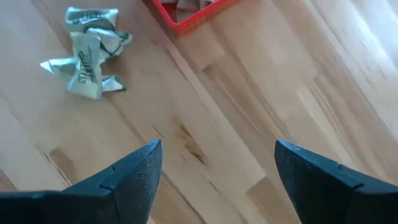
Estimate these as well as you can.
How far do I shift left or right to line up with the sachets located at [87, 59]?
A) left: 12.0cm
B) right: 12.0cm
=> A
by how far is the sachets located at [87, 59] above or below the gripper axis in the wrist cam image
A) up: 3.6cm
B) down: 3.6cm
=> A
Along the tool's pointing axis, how far past the tip is the sachets located at [87, 59]?
A) 4.7cm
B) 10.2cm
C) 15.0cm
D) 6.9cm
=> B
